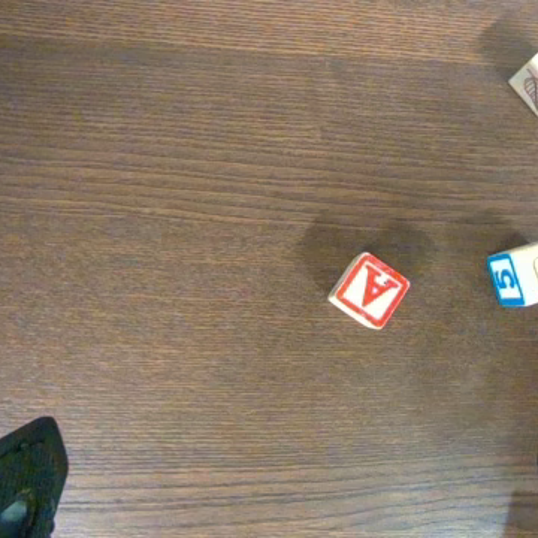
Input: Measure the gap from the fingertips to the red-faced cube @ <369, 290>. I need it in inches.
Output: 6.3 inches
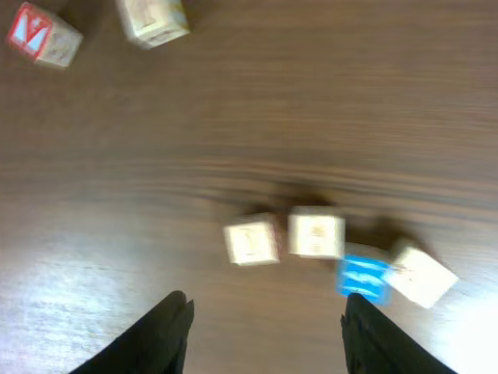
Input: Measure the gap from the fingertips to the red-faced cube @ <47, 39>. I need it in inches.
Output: 9.6 inches
